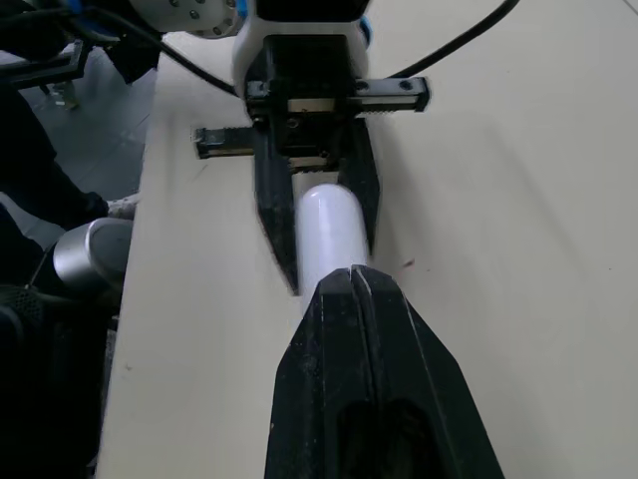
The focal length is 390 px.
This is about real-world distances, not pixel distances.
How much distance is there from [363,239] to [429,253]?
0.104 m

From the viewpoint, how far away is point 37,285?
1.282 feet

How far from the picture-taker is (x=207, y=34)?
26.1 centimetres

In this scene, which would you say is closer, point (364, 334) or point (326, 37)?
point (364, 334)

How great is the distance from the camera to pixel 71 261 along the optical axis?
15.00 inches

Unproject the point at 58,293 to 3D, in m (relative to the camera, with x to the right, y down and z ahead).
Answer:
(-0.260, 0.053, 0.383)

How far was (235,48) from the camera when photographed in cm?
17.1

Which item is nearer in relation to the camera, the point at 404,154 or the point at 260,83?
the point at 260,83

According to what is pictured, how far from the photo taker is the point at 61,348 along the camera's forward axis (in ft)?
1.121

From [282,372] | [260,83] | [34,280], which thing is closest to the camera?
[282,372]

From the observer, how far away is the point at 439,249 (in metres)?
0.221

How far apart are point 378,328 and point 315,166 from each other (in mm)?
139

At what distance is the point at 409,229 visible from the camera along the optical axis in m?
0.228

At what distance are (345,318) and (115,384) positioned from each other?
18.6 centimetres

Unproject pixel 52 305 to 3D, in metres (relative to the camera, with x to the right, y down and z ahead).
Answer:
(-0.247, 0.060, 0.354)

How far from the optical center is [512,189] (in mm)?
238

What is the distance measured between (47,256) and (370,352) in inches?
17.72

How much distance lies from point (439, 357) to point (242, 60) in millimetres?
151

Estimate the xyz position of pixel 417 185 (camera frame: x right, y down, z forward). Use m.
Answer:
(0.060, -0.035, 0.245)

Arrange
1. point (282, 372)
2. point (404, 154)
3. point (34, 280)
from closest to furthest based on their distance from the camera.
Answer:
point (282, 372) → point (404, 154) → point (34, 280)

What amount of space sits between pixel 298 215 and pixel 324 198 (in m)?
0.012

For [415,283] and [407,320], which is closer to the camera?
[407,320]

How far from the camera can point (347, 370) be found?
0.202 feet
